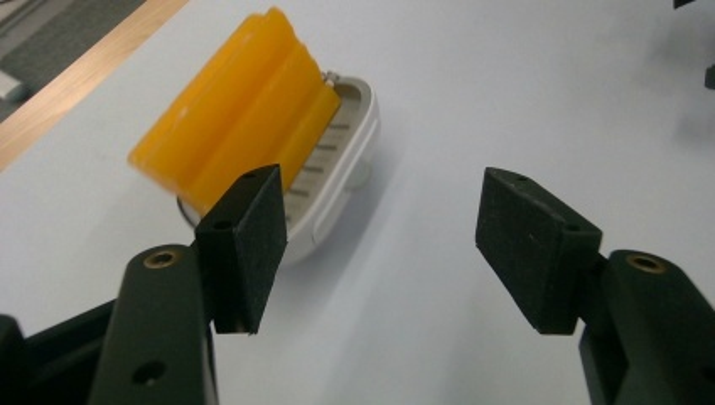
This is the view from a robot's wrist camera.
| the point at 191,188 depth | 17.3 centimeters |
| the point at 356,159/the point at 41,193 farther from lens | The point at 41,193 |
| Euclidean distance the point at 191,188 to the point at 356,159 | 8.7 centimeters |
| the point at 663,100 rearward offset from the point at 314,151 | 5.7 centimeters |
| distance camera to the point at 413,161 | 25.2 centimeters |
